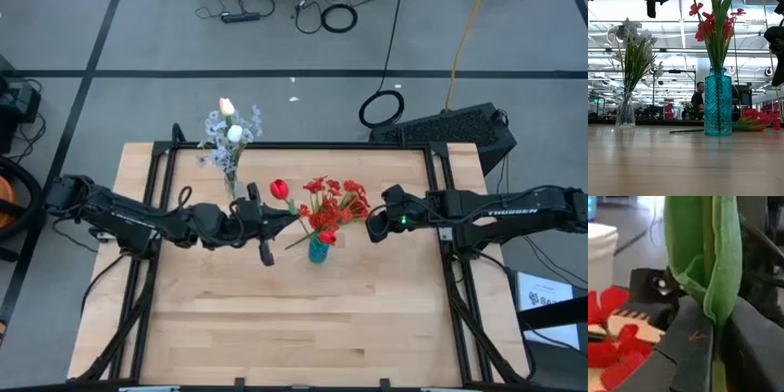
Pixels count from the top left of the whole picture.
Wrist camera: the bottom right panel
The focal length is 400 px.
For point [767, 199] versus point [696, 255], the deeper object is point [767, 199].
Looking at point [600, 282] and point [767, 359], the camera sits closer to point [767, 359].
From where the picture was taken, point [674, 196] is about 9.8 centimeters away.
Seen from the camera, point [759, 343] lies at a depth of 7.9 centimeters.
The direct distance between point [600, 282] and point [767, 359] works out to 257.4 centimeters.
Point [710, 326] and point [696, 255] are 2.1 centimeters apart.
